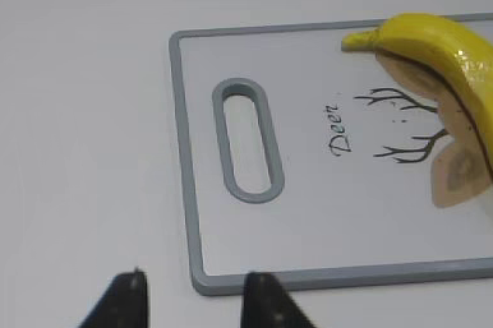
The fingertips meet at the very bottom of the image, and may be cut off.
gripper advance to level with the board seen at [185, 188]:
28.0 cm.
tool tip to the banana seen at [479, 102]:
37.0 cm.
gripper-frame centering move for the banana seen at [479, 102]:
19.6 cm right and 4.3 cm down.
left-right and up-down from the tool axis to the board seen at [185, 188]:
0.2 cm left and 9.4 cm down.
